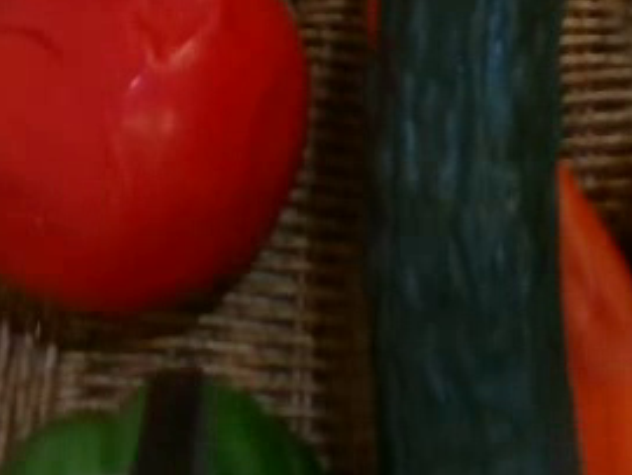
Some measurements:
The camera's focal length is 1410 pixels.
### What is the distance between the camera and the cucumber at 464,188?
Around 24 centimeters.

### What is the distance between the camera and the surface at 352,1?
Around 32 centimeters.

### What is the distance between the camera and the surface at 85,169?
Around 25 centimeters.

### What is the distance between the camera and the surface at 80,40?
Around 25 centimeters.

